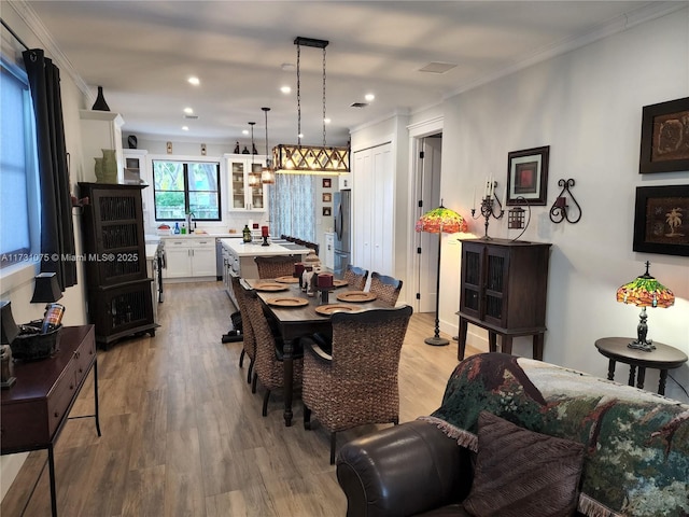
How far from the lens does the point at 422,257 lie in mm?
5883

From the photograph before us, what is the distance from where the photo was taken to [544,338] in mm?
3617

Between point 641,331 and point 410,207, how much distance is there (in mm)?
3508

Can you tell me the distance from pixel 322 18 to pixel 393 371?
7.77ft

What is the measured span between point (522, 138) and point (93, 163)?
4.46 metres

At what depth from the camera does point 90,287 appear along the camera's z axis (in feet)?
14.0

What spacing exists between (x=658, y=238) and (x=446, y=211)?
2003mm

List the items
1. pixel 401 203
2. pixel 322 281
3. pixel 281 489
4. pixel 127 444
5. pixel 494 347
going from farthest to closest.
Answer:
1. pixel 401 203
2. pixel 494 347
3. pixel 322 281
4. pixel 127 444
5. pixel 281 489

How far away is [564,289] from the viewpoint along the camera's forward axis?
3.42m

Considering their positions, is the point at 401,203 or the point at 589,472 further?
the point at 401,203

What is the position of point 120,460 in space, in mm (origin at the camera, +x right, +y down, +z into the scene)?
(-1329, 1195, 2506)

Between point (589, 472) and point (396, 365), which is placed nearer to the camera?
point (589, 472)

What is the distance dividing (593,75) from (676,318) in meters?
1.80

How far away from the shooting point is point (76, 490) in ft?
7.29

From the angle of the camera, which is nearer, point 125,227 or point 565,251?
point 565,251

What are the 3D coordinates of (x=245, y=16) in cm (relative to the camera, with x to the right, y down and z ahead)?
(-65, -161, 281)

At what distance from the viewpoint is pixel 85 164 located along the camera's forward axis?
4.57 metres

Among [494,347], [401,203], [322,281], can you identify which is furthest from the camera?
[401,203]

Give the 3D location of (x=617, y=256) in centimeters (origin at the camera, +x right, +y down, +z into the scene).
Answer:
(192, -1, 298)

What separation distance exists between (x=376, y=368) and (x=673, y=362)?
168 centimetres

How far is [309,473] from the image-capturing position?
2410 mm

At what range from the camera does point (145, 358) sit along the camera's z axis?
420 centimetres

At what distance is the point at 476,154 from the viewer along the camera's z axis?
4375mm
